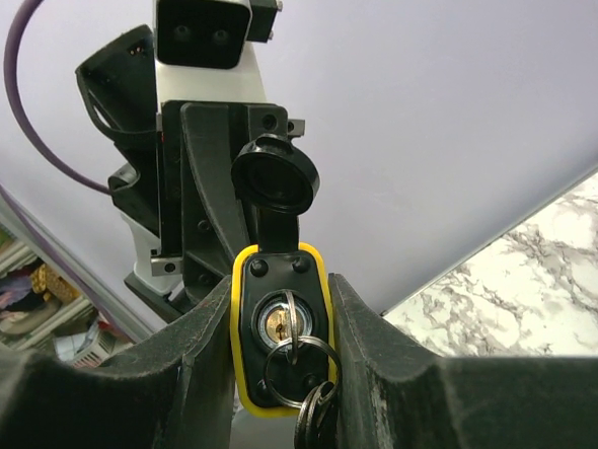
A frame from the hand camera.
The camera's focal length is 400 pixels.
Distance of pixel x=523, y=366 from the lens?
34mm

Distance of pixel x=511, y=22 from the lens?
694mm

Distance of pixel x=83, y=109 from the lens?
580mm

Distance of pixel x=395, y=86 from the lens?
686mm

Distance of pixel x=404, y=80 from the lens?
685mm

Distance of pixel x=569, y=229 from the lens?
695mm

